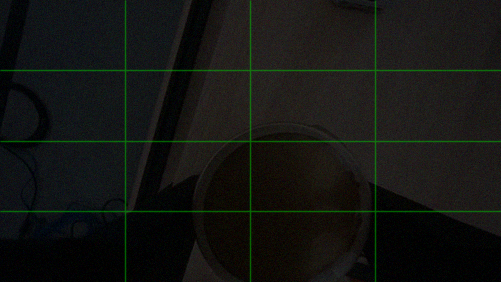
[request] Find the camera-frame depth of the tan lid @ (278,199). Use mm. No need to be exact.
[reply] about 85 millimeters
